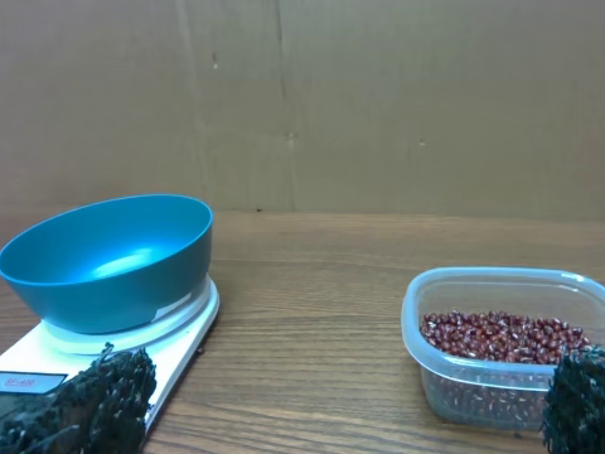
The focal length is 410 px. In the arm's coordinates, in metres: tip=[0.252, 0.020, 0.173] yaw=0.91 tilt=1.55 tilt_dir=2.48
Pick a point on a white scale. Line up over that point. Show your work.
White scale: at (54, 352)
Spot straight below the gripper: below the image
Gap right in the image ≈ -0.253 m
Gap up in the image ≈ 0.182 m
Image right, in the arm's axes = (cos(yaw), sin(yaw)) = (cos(0.91), sin(0.91)) = (0.614, 0.790)
Image up, in the arm's axes = (-sin(yaw), cos(yaw)) = (-0.790, 0.614)
Move = gap right * image right + gap up * image up = -0.253 * (0.614, 0.790) + 0.182 * (-0.790, 0.614) = (-0.299, -0.088) m
Goal = tip + move = (0.252, 0.020) + (-0.299, -0.088) = (-0.047, -0.068) m
Distance to move = sqrt((-0.299)^2 + (-0.088)^2) = 0.312 m
Lined up to begin with (within 0.02 m)? 0.312 >= 0.02, so no
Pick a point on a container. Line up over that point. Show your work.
Container: at (483, 392)
Spot straight below the gripper: below the image
Gap right in the image ≈ 0.076 m
Gap up in the image ≈ 0.114 m
Image right, in the arm's axes = (cos(yaw), sin(yaw)) = (cos(0.91), sin(0.91)) = (0.614, 0.790)
Image up, in the arm's axes = (-sin(yaw), cos(yaw)) = (-0.790, 0.614)
Move = gap right * image right + gap up * image up = 0.076 * (0.614, 0.790) + 0.114 * (-0.790, 0.614) = (-0.043, 0.130) m
Goal = tip + move = (0.252, 0.020) + (-0.043, 0.130) = (0.209, 0.150) m
Distance to move = sqrt((-0.043)^2 + 0.130^2) = 0.137 m
Lined up to begin with (within 0.02 m)? 0.137 >= 0.02, so no
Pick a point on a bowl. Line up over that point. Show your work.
Bowl: at (111, 259)
Spot straight below the gripper: below the image
Gap right in the image ≈ -0.258 m
Gap up in the image ≈ 0.291 m
Image right, in the arm's axes = (cos(yaw), sin(yaw)) = (cos(0.91), sin(0.91)) = (0.614, 0.790)
Image up, in the arm's axes = (-sin(yaw), cos(yaw)) = (-0.790, 0.614)
Move = gap right * image right + gap up * image up = -0.258 * (0.614, 0.790) + 0.291 * (-0.790, 0.614) = (-0.388, -0.025) m
Goal = tip + move = (0.252, 0.020) + (-0.388, -0.025) = (-0.136, -0.005) m
Distance to move = sqrt((-0.388)^2 + (-0.025)^2) = 0.389 m
Lined up to begin with (within 0.02 m)? 0.389 >= 0.02, so no
